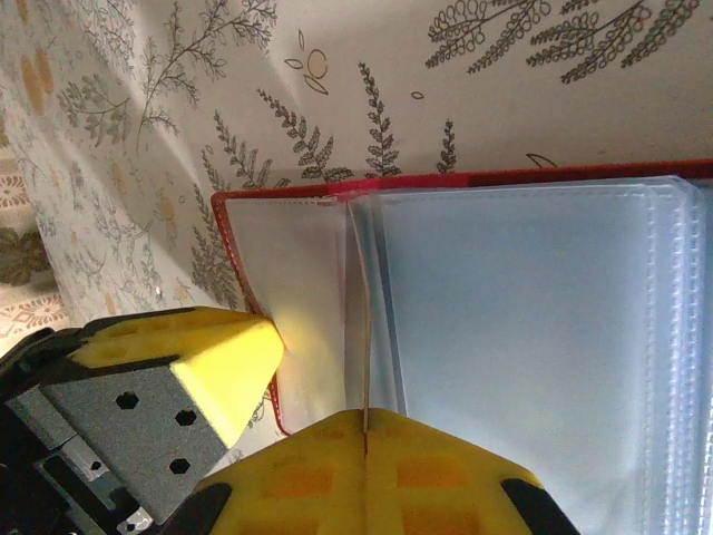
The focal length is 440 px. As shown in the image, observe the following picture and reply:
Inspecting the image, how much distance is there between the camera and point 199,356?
0.432 ft

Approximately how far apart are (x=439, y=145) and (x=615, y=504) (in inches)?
3.34

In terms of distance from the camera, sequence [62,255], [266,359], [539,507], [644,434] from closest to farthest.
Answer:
[539,507]
[644,434]
[266,359]
[62,255]

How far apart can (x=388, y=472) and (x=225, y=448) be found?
0.091 meters

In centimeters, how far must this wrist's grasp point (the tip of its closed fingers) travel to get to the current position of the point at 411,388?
3.0

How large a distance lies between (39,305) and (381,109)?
1.852ft

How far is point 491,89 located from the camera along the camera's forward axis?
0.085m

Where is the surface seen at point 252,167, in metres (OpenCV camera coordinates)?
(-0.037, -0.034, 0.149)

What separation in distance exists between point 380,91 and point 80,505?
0.494ft

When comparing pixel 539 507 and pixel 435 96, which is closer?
pixel 539 507

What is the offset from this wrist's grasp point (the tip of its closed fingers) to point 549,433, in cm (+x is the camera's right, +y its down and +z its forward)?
(4.0, 0.1, 0.1)

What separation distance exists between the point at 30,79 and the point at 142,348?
277 millimetres

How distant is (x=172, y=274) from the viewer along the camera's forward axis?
0.227 metres

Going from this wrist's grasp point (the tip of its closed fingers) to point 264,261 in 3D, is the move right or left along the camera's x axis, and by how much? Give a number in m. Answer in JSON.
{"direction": "left", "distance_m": 0.035}

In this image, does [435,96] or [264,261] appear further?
[264,261]

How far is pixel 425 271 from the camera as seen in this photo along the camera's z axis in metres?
0.105

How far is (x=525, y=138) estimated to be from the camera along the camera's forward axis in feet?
0.275

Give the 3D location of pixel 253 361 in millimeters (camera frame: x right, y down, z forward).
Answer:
(-36, 32, 149)

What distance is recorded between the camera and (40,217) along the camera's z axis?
1.358 feet

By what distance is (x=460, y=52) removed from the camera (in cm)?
8.8

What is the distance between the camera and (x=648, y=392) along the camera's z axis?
79mm

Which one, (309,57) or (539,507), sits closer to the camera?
(539,507)

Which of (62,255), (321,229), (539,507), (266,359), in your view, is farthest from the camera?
(62,255)

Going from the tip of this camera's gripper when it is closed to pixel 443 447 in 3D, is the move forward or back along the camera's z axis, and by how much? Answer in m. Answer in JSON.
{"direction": "back", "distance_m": 0.021}

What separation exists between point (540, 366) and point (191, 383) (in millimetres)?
98

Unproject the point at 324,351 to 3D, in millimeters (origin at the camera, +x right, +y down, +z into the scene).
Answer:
(-12, 28, 144)

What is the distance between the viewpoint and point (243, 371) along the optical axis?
0.473ft
